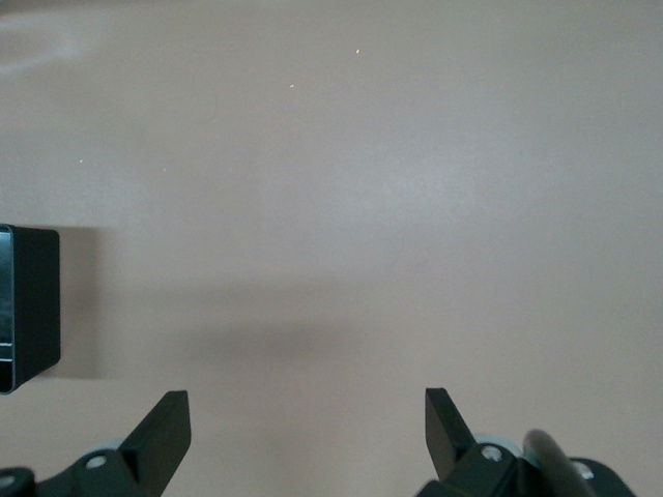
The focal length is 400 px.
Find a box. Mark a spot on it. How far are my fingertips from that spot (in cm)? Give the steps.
Where the fingertips would meet: at (307, 396), depth ≈ 16.4 cm
Box: at (29, 305), depth ≈ 57.9 cm
Forward = object depth − fingertip depth = 57.9 − 16.4 = 41.5 cm
Right of the fingertips ≈ -43.3 cm
Down from the fingertips ≈ 2.2 cm
Total distance = √(forward² + right² + down²) = √(41.5² + (-43.3)² + 2.2²) = 60.0 cm
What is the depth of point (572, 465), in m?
0.100
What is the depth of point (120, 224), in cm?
64.4
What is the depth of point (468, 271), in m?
0.621
